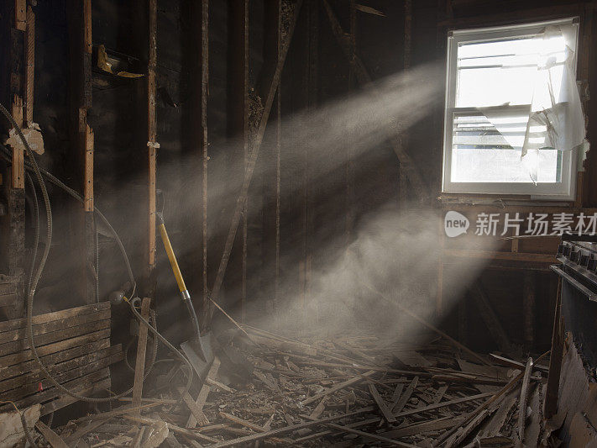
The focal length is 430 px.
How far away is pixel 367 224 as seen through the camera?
17.0ft

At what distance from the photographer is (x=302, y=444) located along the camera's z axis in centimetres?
283

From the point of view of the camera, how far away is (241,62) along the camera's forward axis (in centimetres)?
451

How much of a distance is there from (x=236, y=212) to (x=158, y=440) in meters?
2.36

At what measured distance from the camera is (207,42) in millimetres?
4035

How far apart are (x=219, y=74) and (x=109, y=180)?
1752 mm

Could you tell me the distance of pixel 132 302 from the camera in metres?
3.27

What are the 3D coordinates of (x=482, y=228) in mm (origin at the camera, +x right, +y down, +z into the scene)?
(1983, 45, 4627)

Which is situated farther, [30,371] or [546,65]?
[546,65]

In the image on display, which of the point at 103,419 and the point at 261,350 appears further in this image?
the point at 261,350

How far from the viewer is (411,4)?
4.87 meters

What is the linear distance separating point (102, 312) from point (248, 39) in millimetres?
3090

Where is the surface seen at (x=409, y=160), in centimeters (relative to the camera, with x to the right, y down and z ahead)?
(128, -74, 494)

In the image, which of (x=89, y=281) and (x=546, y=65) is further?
(x=546, y=65)

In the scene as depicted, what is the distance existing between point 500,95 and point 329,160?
78.4 inches

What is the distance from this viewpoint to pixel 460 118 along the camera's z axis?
477 cm

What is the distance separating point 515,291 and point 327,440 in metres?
2.95

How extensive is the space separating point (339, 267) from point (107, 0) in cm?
359

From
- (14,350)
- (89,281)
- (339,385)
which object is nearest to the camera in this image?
(14,350)

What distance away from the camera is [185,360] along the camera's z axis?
3422 mm

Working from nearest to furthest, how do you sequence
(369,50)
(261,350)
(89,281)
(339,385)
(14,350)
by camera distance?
(14,350)
(89,281)
(339,385)
(261,350)
(369,50)

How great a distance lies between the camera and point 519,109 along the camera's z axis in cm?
451

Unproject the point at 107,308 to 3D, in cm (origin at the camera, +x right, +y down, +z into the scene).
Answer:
(-140, 61, 312)
